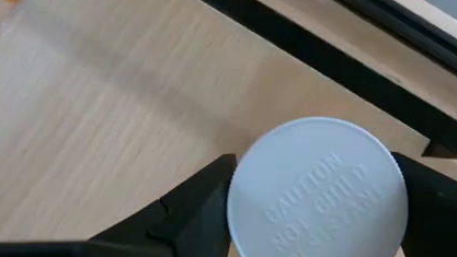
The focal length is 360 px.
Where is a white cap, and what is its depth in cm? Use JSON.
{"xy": [317, 199], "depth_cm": 8.5}
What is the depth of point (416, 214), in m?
0.085
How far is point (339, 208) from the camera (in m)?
0.085
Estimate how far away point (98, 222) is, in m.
0.153
